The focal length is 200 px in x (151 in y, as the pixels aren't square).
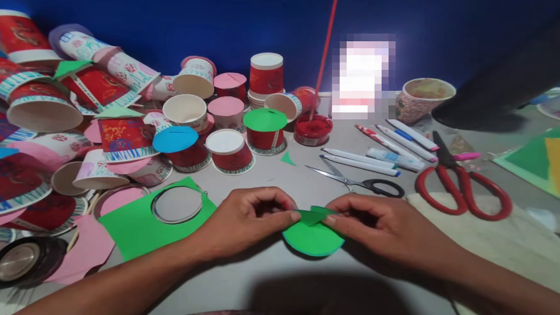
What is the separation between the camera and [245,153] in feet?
0.964

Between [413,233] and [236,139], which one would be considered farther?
[236,139]

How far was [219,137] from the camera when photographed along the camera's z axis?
278 millimetres

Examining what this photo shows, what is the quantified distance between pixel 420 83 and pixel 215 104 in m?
0.349

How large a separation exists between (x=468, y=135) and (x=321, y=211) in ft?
1.130

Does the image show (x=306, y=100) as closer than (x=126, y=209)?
No

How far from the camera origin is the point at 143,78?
0.291 m

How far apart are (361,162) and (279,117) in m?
0.164

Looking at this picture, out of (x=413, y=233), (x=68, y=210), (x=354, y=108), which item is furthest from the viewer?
(x=354, y=108)

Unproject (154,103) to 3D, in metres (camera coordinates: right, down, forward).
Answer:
(-0.234, -0.133, 0.345)

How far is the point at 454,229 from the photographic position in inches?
11.45

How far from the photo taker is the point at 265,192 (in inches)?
9.06

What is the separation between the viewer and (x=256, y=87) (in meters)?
0.356

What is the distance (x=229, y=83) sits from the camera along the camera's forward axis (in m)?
0.347

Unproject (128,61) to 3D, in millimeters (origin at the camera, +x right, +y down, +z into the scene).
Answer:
(-234, -197, 278)

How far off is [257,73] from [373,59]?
0.718 ft

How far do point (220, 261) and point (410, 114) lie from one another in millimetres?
422

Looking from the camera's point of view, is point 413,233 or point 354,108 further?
point 354,108

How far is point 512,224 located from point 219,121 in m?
0.448

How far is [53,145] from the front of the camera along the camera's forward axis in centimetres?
24.1

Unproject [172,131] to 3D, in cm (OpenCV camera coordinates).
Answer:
(-15.3, -4.9, 26.7)

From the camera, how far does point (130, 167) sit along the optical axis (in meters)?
0.253

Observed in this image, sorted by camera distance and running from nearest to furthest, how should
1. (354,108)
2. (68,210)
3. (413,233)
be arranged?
(413,233) < (68,210) < (354,108)
